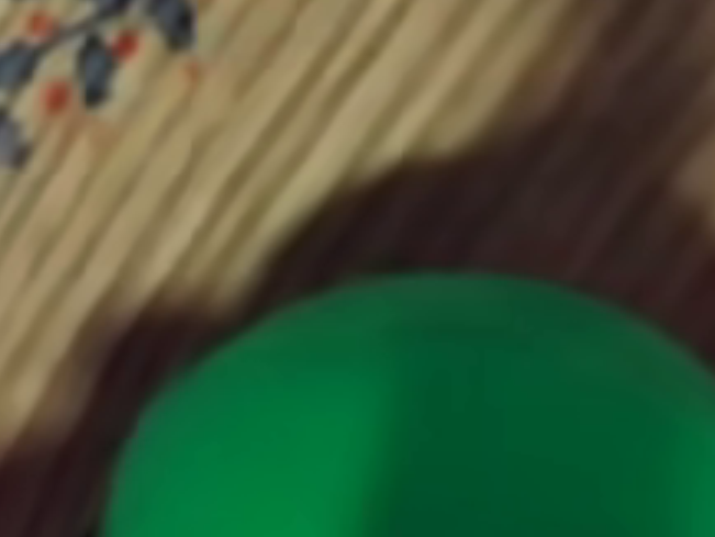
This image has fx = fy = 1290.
camera-to-spot at [268, 159] distance	0.141 meters.
the spot at [258, 67] z-depth	0.140 meters.
closer to camera (the spot at [341, 433] vs the spot at [578, 212])	The spot at [341, 433].
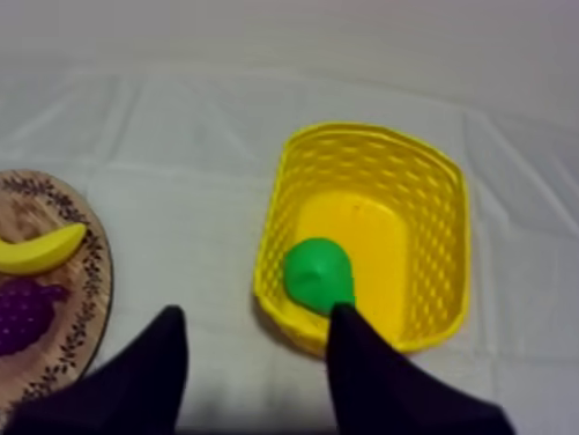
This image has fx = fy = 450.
camera-to-yellow basket seen at [371, 140] distance	0.429 meters.
the green pear seen at [316, 274] z-depth	0.386 meters.
closer to camera (the spot at [309, 53] vs the spot at [201, 317])	The spot at [201, 317].
